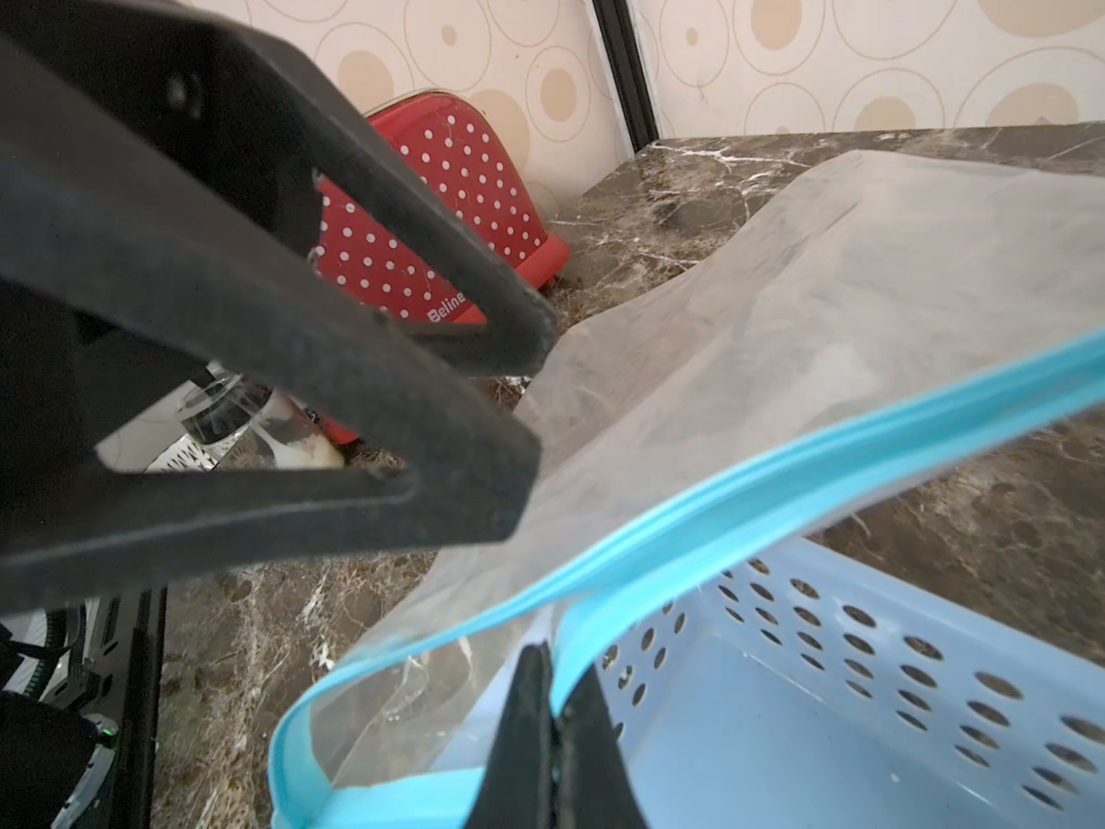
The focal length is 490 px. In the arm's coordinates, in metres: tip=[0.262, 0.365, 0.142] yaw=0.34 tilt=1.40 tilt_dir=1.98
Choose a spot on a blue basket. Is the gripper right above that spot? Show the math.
Blue basket: at (812, 696)
Spot straight below the gripper: (557, 667)
Gap right in the image ~ 0.051 m
Gap up in the image ~ 0.035 m, after correcting for the viewing angle (in raw pixels, the point is below the landing spot)
Image right, in the arm's axes = (cos(yaw), sin(yaw)) = (cos(0.34), sin(0.34)) = (0.943, 0.333)
Image up, in the arm's axes = (-sin(yaw), cos(yaw)) = (-0.333, 0.943)
Move = gap right * image right + gap up * image up = 0.051 * (0.943, 0.333) + 0.035 * (-0.333, 0.943) = (0.036, 0.050) m
Goal = tip + move = (0.262, 0.365) + (0.036, 0.050) = (0.298, 0.415) m
Distance to move = sqrt(0.036**2 + 0.050**2) = 0.062 m
Lined up (within 0.02 m)? 0.062 >= 0.02, so no
